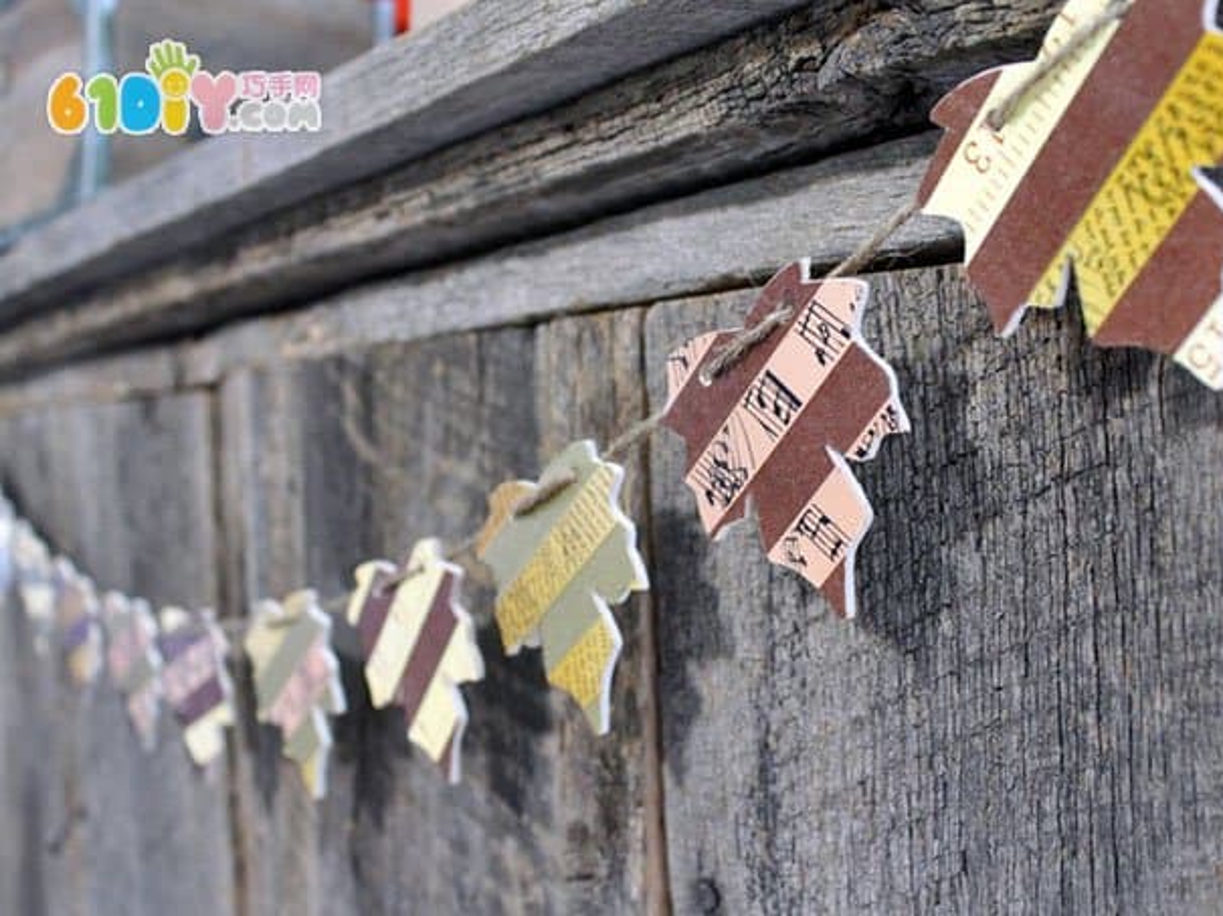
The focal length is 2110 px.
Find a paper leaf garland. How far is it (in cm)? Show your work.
Pixel: (789, 427)
Edges: (789, 265), (793, 569)
Span in pixels = sqrt((793 - 789)**2 + (569 - 265)**2) = 304 px
Actual span ~ 7.5 cm
Distance = focal length * actual span / span in pixels = 2110 * 7.5 / 304 = 52.1 cm
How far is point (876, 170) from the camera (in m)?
0.535
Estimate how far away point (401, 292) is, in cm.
73.0
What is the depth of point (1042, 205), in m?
0.477
